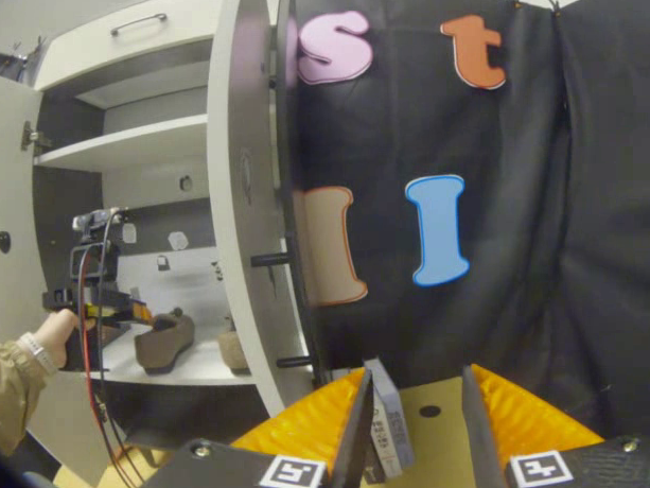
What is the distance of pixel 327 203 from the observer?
0.74 meters

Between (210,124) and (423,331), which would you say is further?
(423,331)

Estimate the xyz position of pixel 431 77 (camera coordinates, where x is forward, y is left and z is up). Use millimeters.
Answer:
(697, -231, 452)

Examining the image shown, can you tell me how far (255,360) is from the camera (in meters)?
0.24

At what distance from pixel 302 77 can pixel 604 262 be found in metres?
0.88

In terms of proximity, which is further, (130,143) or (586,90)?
(586,90)

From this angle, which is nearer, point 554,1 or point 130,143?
point 130,143

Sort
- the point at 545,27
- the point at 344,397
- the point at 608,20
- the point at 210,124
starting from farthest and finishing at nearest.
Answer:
the point at 545,27, the point at 608,20, the point at 210,124, the point at 344,397

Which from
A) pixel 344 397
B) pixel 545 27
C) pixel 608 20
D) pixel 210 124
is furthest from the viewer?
pixel 545 27

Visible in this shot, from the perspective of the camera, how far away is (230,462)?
71 millimetres

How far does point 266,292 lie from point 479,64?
811 mm

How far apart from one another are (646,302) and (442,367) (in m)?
0.57

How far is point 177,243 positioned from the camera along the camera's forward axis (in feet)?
2.48

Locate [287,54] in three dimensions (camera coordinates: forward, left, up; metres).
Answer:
(0.436, 0.074, 0.312)

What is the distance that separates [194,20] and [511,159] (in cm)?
76.8

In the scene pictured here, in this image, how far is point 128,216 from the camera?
742 millimetres

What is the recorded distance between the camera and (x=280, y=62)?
41.8 centimetres

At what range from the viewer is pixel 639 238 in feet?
1.69

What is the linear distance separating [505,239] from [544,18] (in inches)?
31.57

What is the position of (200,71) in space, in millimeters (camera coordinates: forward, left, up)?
(587, 279, 382)

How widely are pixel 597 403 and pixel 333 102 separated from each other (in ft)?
3.90

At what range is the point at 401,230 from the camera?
0.75 m

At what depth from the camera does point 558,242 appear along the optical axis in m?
0.75
